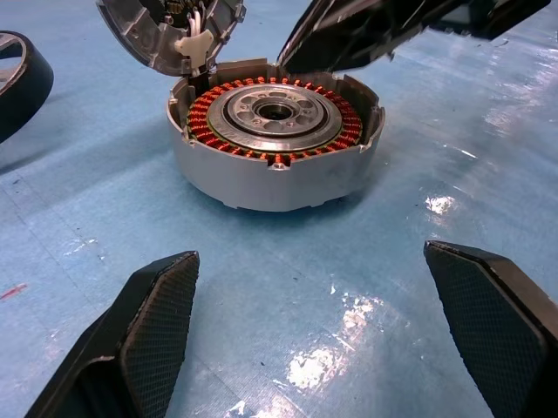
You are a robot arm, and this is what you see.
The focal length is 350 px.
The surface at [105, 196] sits fifteen centimetres from the camera.
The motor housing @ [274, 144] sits thirteen centimetres from the camera.
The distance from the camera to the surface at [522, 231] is sixteen centimetres.
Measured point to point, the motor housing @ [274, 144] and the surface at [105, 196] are eight centimetres apart.
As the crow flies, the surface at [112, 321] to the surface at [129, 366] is one centimetre.
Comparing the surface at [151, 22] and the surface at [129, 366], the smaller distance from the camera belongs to the surface at [129, 366].
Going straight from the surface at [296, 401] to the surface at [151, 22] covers fifteen centimetres.
